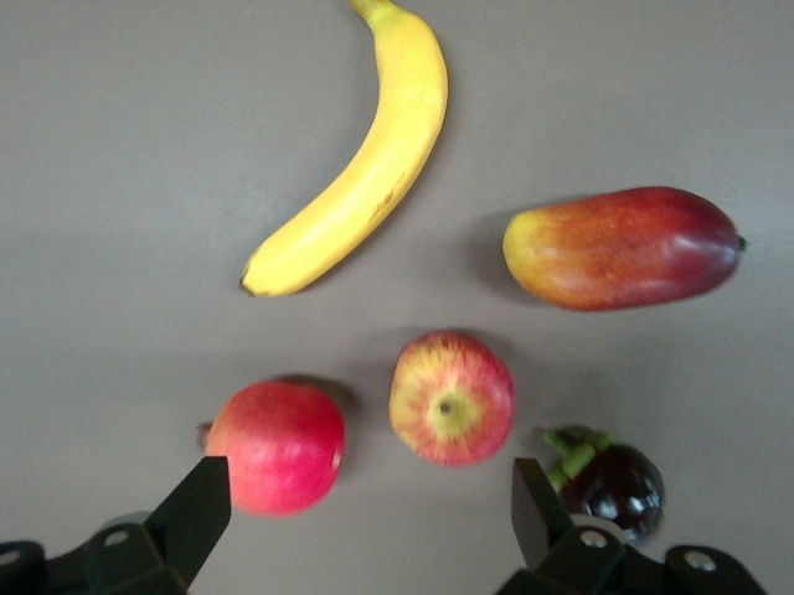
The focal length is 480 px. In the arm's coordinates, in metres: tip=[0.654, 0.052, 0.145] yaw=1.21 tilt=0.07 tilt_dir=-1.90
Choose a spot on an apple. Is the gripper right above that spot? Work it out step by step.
Apple: at (453, 396)
Where the gripper would land: (393, 405)
Offset right in the image ≈ 0.031 m
Offset up in the image ≈ 0.006 m
Image right, in the arm's axes = (cos(yaw), sin(yaw)) = (cos(1.21), sin(1.21)) = (0.353, 0.936)
Image up, in the arm's axes = (-sin(yaw), cos(yaw)) = (-0.936, 0.353)
Move = offset right * image right + offset up * image up = 0.031 * (0.353, 0.936) + 0.006 * (-0.936, 0.353) = (0.005, 0.031) m
Target = tip + move = (0.654, 0.052) + (0.005, 0.031) = (0.659, 0.083) m
Length of the move = sqrt(0.005^2 + 0.031^2) = 0.031 m
Lined up (within 0.02 m)? 0.031 >= 0.02, so no
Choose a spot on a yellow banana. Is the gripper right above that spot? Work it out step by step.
Yellow banana: at (351, 207)
Where the gripper would land: (393, 405)
Offset right in the image ≈ -0.023 m
Offset up in the image ≈ 0.106 m
Image right, in the arm's axes = (cos(yaw), sin(yaw)) = (cos(1.21), sin(1.21)) = (0.353, 0.936)
Image up, in the arm's axes = (-sin(yaw), cos(yaw)) = (-0.936, 0.353)
Move = offset right * image right + offset up * image up = -0.023 * (0.353, 0.936) + 0.106 * (-0.936, 0.353) = (-0.107, 0.016) m
Target = tip + move = (0.654, 0.052) + (-0.107, 0.016) = (0.547, 0.068) m
Length of the move = sqrt((-0.107)^2 + 0.016^2) = 0.108 m
Lined up (within 0.02 m)? 0.108 >= 0.02, so no
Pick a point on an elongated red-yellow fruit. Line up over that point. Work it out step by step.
Elongated red-yellow fruit: at (654, 244)
Where the gripper would land: (393, 405)
Offset right in the image ≈ 0.130 m
Offset up in the image ≈ 0.082 m
Image right, in the arm's axes = (cos(yaw), sin(yaw)) = (cos(1.21), sin(1.21)) = (0.353, 0.936)
Image up, in the arm's axes = (-sin(yaw), cos(yaw)) = (-0.936, 0.353)
Move = offset right * image right + offset up * image up = 0.130 * (0.353, 0.936) + 0.082 * (-0.936, 0.353) = (-0.031, 0.151) m
Target = tip + move = (0.654, 0.052) + (-0.031, 0.151) = (0.623, 0.203) m
Length of the move = sqrt((-0.031)^2 + 0.151^2) = 0.154 m
Lined up before moving (within 0.02 m)? 0.154 >= 0.02, so no
